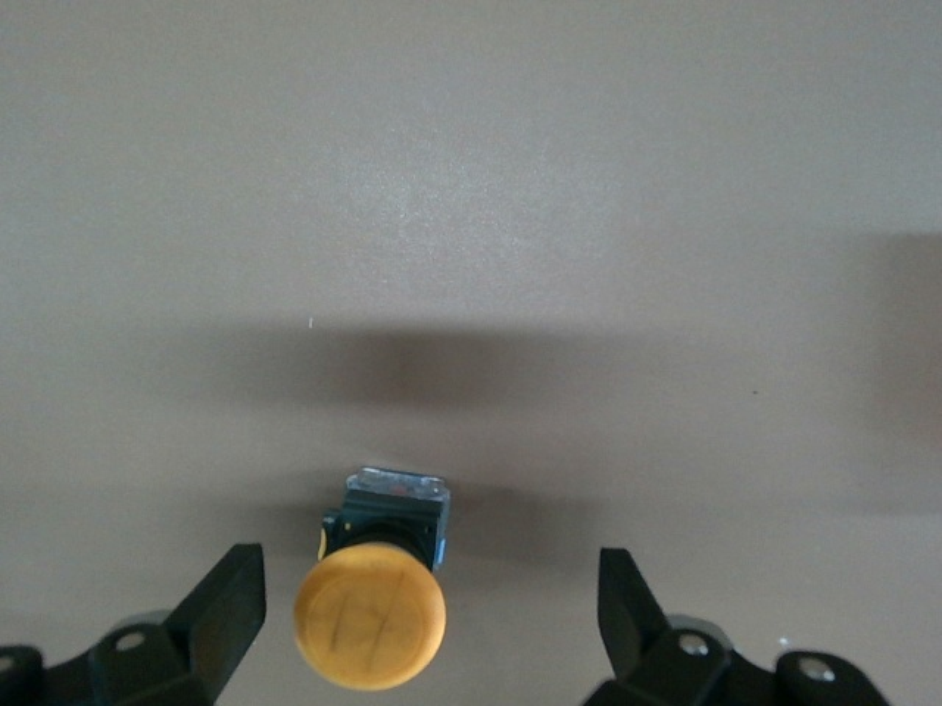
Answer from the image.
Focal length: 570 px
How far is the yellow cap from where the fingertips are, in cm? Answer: 2.7
